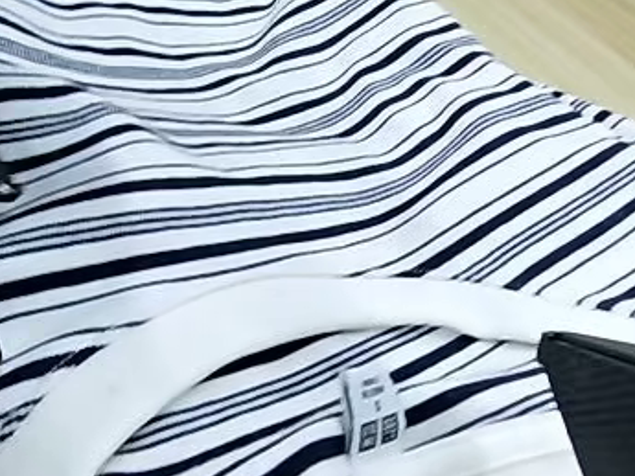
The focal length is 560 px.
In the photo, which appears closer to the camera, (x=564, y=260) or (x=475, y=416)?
(x=475, y=416)

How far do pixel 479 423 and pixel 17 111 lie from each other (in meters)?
0.14

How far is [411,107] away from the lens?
8.13 inches

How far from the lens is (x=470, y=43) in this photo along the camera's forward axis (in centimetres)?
24.2

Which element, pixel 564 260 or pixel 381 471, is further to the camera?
pixel 564 260

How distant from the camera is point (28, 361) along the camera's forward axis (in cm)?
10.6

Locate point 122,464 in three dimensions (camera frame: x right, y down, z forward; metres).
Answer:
(-0.036, 0.042, 0.097)

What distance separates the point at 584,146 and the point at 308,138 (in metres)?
0.10

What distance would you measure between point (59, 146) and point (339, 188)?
0.08m

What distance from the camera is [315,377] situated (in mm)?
119

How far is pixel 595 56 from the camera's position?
10.86 inches

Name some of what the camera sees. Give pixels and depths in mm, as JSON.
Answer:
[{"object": "small label", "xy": [370, 407], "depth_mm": 115}]

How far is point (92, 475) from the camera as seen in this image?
0.09m

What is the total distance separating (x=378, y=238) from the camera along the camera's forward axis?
158 millimetres

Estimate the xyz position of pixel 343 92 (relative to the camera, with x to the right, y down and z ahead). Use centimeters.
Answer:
(0.9, -5.1, 20.7)

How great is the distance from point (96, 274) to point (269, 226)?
0.05 m

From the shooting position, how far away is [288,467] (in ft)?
0.34

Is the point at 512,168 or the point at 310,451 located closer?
the point at 310,451
